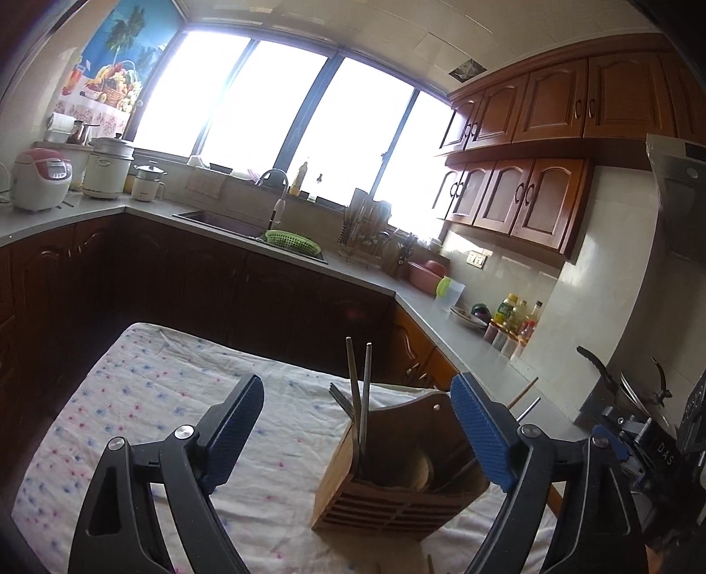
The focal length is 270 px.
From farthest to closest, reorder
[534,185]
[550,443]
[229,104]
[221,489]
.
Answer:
[229,104] → [534,185] → [221,489] → [550,443]

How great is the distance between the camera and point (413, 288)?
68.79 inches

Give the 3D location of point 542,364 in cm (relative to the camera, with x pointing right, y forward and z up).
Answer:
(74.9, 89.5, -24.9)

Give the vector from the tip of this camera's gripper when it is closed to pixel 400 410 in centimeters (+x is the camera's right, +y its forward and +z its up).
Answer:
(4.4, 12.4, -7.2)

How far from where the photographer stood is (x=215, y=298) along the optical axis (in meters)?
1.25

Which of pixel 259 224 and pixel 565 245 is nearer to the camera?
pixel 565 245

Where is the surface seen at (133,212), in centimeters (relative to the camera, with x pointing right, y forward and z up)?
(-114.7, 100.3, 46.2)

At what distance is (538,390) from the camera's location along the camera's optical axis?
842mm

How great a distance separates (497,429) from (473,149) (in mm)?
1807

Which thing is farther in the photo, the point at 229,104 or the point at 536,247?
the point at 229,104

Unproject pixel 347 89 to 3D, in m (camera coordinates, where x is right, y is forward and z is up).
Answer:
(-0.062, 1.658, 1.649)

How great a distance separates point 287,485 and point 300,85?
2.29 meters

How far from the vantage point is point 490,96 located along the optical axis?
50.92 inches

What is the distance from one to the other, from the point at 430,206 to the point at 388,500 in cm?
213.3

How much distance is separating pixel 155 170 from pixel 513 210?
2.06 meters

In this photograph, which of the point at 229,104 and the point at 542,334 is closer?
the point at 542,334

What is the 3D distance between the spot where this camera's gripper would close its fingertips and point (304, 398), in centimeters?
37.9

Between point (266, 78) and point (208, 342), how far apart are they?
2079 mm

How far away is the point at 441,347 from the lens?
3.090ft

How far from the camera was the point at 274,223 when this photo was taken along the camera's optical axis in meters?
1.60

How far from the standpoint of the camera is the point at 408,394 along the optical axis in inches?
25.30

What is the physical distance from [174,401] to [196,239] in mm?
1049

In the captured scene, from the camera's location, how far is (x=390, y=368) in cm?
125.2

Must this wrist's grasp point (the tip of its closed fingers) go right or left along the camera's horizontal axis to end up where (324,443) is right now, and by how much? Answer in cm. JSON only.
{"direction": "left", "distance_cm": 4.9}

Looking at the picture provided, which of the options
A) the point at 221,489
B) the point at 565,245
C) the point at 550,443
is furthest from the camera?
the point at 565,245

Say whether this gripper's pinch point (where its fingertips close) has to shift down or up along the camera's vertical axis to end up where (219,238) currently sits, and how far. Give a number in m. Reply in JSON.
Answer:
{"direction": "up", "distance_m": 0.337}

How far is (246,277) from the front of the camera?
4.079 ft
